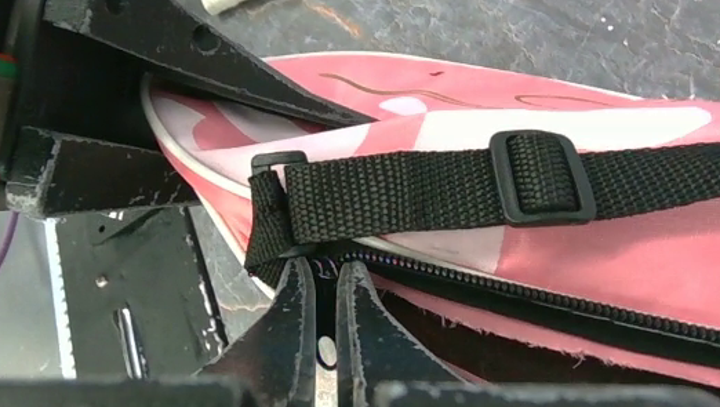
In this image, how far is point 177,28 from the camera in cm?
16.5

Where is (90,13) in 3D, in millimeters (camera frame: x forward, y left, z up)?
(139, 64, 45)

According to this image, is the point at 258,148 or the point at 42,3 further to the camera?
the point at 258,148

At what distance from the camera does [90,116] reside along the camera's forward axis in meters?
0.165

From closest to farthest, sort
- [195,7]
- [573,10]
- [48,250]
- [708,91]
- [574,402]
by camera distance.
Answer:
[574,402]
[708,91]
[573,10]
[48,250]
[195,7]

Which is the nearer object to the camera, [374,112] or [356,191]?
[356,191]

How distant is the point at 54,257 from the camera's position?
460 mm

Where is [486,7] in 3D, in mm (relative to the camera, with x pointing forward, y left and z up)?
(385, -80, 126)

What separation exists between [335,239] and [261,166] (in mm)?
27

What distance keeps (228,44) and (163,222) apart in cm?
27.5

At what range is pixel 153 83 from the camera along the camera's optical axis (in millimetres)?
185

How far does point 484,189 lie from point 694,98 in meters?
0.233

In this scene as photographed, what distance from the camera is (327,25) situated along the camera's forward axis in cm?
43.5

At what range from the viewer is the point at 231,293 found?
15.13 inches

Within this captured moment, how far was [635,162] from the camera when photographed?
0.464 ft

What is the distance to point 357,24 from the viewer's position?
0.424m

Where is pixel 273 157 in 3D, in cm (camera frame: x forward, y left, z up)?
(14.5, 2.1, 1.1)

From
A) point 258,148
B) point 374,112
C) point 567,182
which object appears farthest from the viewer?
point 374,112

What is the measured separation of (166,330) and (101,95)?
0.257 m

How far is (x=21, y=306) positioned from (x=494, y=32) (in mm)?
406

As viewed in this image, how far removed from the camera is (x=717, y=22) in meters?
0.322

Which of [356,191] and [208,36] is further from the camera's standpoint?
[208,36]

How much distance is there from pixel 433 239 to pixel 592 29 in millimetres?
263
